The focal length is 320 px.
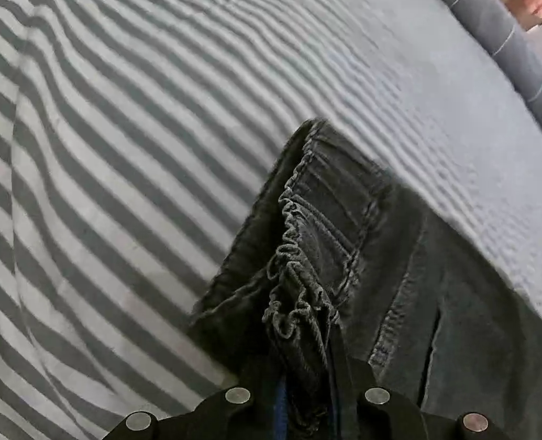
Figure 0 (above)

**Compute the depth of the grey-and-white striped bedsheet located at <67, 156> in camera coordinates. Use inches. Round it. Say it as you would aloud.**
Five inches

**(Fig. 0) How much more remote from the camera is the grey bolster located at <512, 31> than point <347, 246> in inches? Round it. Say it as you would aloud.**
Nineteen inches

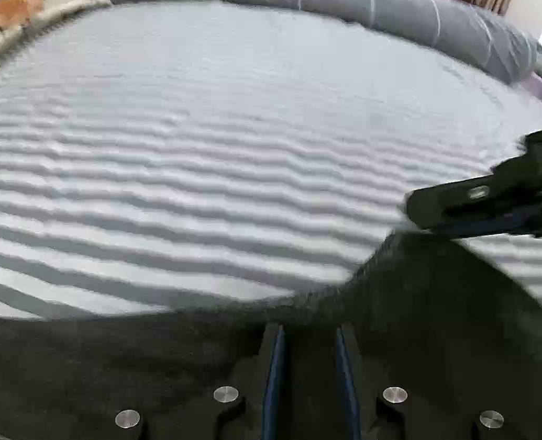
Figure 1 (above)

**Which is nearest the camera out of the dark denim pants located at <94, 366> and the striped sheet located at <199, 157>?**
The dark denim pants

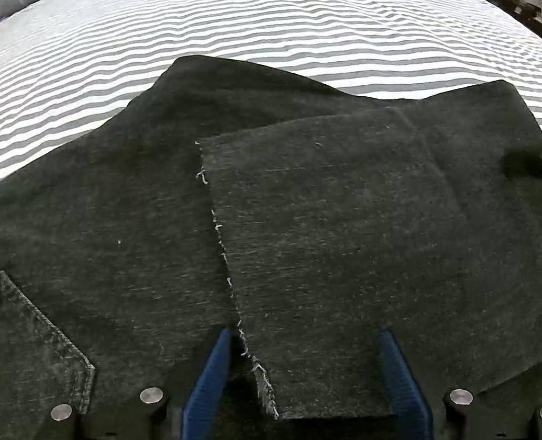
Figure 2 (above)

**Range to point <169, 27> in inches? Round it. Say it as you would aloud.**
Eleven inches

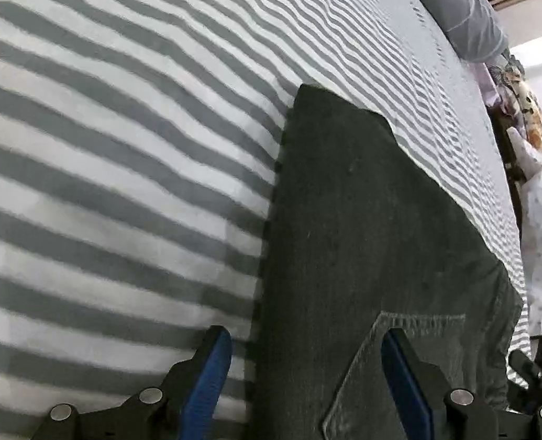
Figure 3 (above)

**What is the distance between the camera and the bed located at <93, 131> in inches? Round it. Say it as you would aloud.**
Four inches

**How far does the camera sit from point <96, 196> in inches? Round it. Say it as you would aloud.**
Four inches

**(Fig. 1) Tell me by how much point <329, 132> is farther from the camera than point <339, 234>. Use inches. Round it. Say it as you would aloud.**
Three inches

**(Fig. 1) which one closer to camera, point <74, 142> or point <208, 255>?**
Point <208, 255>

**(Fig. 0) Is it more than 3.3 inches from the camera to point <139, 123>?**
Yes

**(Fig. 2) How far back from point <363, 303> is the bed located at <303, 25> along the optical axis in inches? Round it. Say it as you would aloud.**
Six inches

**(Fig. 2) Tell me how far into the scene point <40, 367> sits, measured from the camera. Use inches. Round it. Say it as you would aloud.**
Four inches

